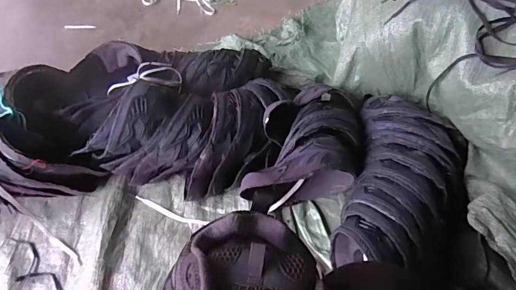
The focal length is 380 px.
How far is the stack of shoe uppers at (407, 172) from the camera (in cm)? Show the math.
Endpoints: (398, 96), (398, 265)
Actual span ≈ 30.8 cm
Span in pixels = 265 - 96 = 169 px
Distance from the camera = focal length × actual span / span in pixels = 380 × 30.8 / 169 = 69.3 cm
